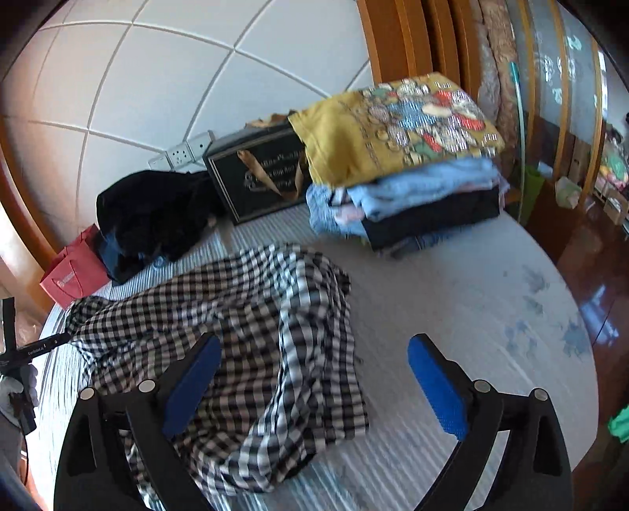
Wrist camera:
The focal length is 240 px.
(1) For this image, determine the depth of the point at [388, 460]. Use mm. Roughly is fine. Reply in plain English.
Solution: From the lens, the point at [388, 460] is about 171 millimetres away.
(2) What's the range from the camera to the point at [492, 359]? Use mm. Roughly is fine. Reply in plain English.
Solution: In camera coordinates, the point at [492, 359] has a depth of 208 millimetres.
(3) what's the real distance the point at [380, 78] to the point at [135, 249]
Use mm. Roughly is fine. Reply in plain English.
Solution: A string stretched from the point at [380, 78] to the point at [135, 249] would measure 807 millimetres.
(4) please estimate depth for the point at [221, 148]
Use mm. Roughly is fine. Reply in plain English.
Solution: Relative to the camera, the point at [221, 148] sits at a depth of 379 millimetres.
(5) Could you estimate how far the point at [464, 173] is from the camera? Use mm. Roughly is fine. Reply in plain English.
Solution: The distance from the camera to the point at [464, 173] is 249 millimetres.
